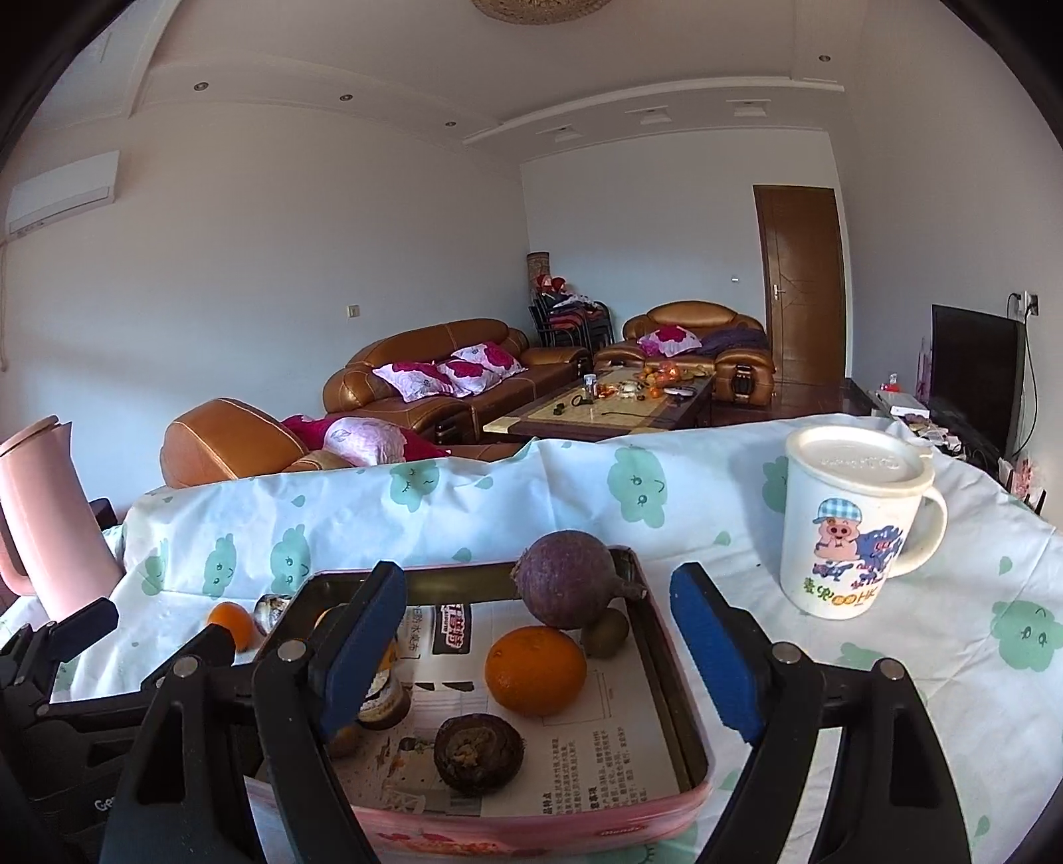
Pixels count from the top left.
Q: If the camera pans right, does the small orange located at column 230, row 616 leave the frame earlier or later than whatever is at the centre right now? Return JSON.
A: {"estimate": "earlier"}
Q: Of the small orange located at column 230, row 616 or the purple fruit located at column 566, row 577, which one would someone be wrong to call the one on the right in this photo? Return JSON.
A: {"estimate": "the small orange"}
